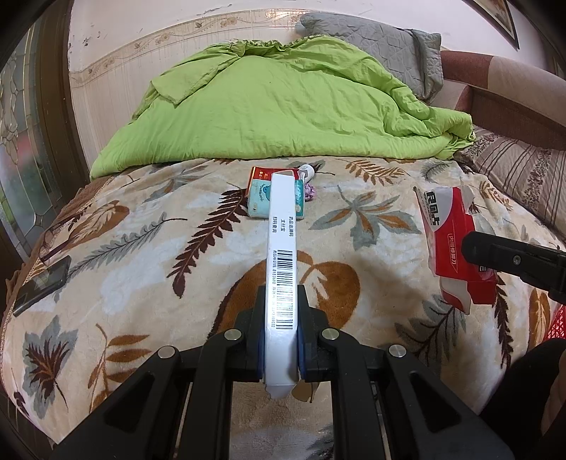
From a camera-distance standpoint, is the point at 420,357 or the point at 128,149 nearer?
the point at 420,357

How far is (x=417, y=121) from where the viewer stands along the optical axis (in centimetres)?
52.2

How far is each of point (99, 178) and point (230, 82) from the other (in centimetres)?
49.1

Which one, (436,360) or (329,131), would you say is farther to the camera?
(329,131)

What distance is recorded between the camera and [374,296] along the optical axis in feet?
0.598

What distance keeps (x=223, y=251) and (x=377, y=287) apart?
17.1cm

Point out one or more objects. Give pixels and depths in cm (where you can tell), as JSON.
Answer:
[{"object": "black phone", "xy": [41, 283]}, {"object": "green duvet", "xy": [283, 103], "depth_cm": 53.0}, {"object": "red basket", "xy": [555, 322]}, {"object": "barcode", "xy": [284, 289], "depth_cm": 9.2}]

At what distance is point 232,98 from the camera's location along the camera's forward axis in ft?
1.629

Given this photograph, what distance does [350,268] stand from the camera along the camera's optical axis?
0.215 metres

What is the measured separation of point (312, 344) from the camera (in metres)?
0.075

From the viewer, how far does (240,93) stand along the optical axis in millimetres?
503

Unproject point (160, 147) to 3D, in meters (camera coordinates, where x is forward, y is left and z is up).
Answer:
(0.465, 0.312, 0.227)

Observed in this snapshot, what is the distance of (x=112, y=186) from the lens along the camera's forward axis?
1.410 ft

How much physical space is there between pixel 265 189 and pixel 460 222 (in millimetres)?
238

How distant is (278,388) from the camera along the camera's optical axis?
0.251 feet

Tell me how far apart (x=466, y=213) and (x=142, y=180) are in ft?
1.858

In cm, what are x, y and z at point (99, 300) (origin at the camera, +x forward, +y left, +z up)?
(17.1, 20.4, -7.3)

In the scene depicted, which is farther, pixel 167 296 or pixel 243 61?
pixel 243 61
